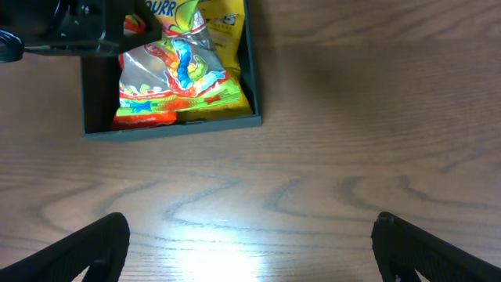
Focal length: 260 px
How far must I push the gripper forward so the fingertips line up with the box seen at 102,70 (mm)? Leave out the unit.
253
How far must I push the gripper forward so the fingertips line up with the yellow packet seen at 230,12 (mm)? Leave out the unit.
281
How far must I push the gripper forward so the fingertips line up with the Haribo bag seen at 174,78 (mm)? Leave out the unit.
192
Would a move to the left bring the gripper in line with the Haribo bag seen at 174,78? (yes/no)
Yes
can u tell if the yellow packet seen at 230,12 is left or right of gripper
left
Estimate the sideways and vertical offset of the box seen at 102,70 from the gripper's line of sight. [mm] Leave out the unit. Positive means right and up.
[-187, 18]
